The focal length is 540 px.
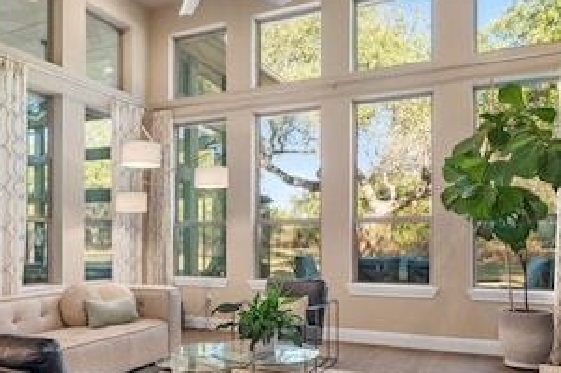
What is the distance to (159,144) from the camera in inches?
256

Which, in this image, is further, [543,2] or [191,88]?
[191,88]

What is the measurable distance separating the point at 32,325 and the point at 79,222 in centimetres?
234

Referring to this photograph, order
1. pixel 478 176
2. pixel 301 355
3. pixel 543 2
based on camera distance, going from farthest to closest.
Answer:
pixel 543 2
pixel 478 176
pixel 301 355

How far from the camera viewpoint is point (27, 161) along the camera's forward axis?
5432mm

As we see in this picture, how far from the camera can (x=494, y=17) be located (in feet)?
20.0

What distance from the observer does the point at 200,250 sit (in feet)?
23.6

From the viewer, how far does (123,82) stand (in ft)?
24.1

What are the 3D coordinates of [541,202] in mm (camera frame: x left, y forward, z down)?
(-2217, 4992, 164)

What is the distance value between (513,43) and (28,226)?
5.49 meters

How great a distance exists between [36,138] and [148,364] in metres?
3.10

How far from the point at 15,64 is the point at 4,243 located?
1771 millimetres

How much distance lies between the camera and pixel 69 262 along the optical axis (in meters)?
6.08

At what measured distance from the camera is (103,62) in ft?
23.2

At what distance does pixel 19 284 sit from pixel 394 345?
13.0ft

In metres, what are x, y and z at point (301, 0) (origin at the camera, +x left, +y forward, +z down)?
(-0.20, 6.78, -2.18)

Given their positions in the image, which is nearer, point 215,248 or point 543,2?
point 543,2

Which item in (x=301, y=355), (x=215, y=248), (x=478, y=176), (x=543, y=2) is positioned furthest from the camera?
(x=215, y=248)

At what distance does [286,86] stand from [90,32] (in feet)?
8.45

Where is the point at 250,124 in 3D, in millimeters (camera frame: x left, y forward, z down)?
(413, 6939, -762)

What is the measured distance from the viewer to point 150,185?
7.19m

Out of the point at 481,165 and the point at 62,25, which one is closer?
the point at 481,165

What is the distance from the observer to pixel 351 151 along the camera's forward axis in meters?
6.42
